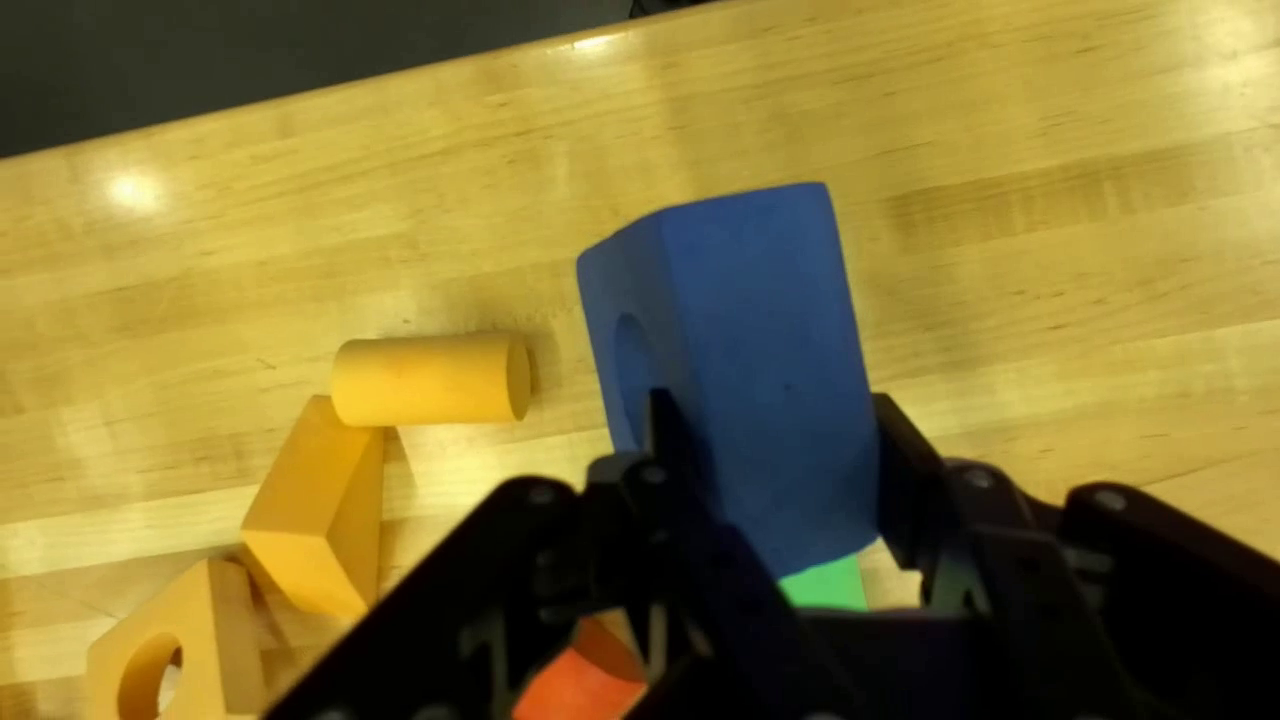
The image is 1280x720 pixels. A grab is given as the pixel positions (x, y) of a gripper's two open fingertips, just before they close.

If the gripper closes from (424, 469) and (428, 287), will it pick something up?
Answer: Yes

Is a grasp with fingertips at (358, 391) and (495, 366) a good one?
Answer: No

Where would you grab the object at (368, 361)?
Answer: [[441, 312], [450, 444]]

